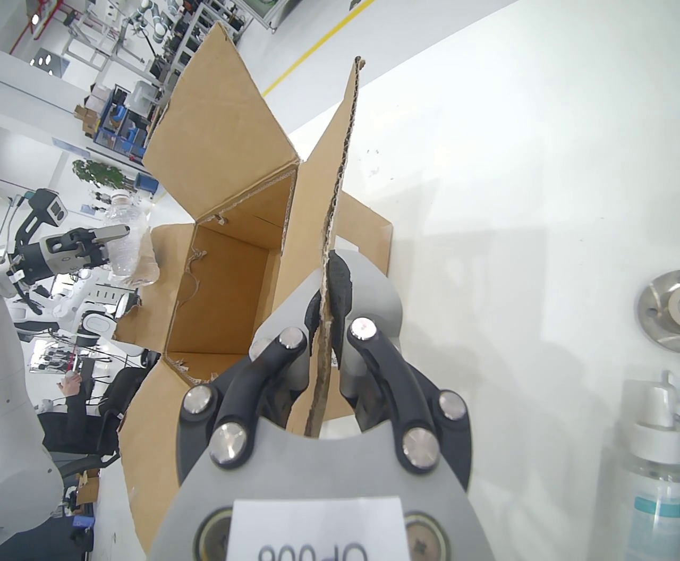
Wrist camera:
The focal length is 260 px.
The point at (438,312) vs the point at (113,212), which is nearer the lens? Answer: point at (438,312)
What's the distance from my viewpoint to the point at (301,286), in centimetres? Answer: 11.4
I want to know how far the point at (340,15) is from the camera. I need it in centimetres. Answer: 179.9
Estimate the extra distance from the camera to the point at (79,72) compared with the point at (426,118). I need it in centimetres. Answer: 368.2
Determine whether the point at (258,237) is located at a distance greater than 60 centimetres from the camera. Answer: no
